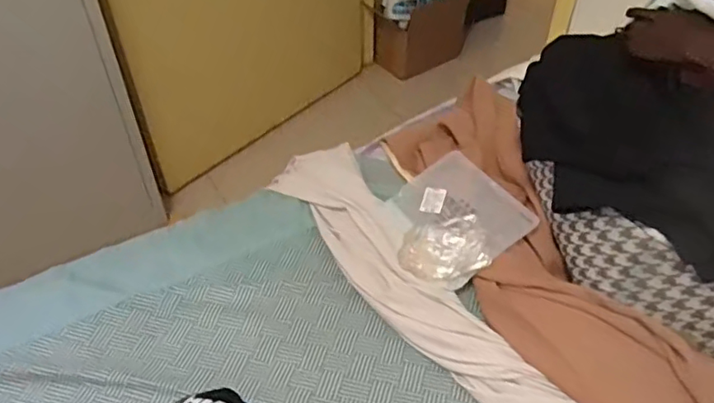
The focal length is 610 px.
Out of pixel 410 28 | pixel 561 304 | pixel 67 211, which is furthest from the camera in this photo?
pixel 410 28

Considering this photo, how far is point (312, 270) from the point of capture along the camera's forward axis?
800 mm

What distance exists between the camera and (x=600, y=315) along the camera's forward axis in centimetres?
68.5

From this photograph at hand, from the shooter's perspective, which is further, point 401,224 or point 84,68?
point 84,68

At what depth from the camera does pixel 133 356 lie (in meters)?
0.723

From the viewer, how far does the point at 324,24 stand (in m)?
1.925

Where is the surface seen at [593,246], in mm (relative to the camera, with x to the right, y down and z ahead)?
(268, 51, 687)

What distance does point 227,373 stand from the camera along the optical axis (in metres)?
0.705

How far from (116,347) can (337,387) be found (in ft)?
0.901

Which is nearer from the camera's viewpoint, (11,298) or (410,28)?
(11,298)

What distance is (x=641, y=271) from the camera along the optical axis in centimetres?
64.7

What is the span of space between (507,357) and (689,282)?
20.7cm

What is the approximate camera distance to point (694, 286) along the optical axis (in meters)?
0.610

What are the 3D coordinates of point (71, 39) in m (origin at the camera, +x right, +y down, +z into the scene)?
(-0.584, -0.331, 1.239)

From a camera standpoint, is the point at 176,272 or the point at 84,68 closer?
the point at 176,272

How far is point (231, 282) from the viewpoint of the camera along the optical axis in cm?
79.9

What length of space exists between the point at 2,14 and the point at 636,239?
45.41 inches

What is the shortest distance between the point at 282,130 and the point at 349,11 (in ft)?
1.438

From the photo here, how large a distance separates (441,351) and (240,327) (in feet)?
0.811

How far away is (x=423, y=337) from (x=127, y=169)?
3.556 ft

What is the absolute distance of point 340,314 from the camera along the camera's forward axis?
2.481 feet

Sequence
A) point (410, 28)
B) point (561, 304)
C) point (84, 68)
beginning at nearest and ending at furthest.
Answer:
point (561, 304) < point (84, 68) < point (410, 28)

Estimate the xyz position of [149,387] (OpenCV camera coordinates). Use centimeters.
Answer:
(-23.8, 21.3, 69.4)
